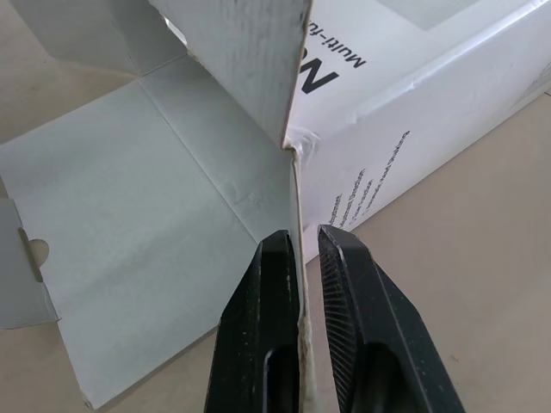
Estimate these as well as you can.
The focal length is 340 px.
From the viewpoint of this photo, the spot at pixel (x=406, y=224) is 6 in away.
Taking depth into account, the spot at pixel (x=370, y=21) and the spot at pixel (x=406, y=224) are 3 in apart.
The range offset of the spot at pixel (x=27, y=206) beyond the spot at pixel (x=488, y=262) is 1 in.
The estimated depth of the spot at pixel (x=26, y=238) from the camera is 6 in.
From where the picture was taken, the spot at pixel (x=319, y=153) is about 3 in away.
